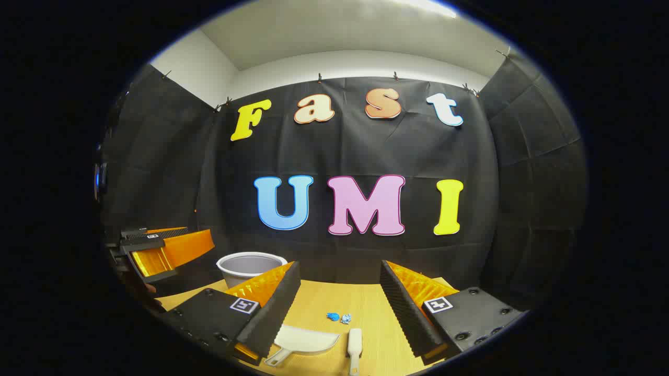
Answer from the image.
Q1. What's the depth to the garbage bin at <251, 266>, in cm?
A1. Approximately 54.7 centimetres

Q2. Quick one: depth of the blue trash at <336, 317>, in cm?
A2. Approximately 38.0 centimetres

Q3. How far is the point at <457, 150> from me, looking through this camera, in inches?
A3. Approximately 25.4 inches

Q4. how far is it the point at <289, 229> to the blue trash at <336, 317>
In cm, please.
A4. Approximately 48.9 centimetres

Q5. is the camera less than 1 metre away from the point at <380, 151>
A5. Yes

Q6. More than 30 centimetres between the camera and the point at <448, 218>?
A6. Yes

